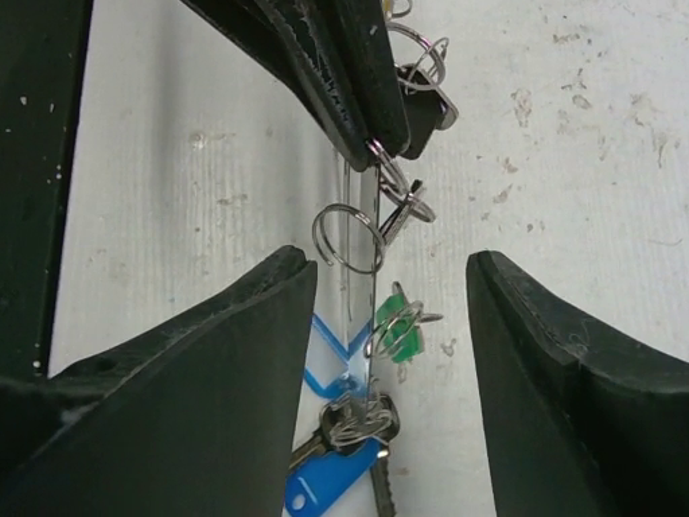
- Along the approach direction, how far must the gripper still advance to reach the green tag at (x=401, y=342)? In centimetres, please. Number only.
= 3.8
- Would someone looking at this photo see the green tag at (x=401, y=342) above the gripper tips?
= no
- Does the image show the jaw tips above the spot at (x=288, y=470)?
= yes
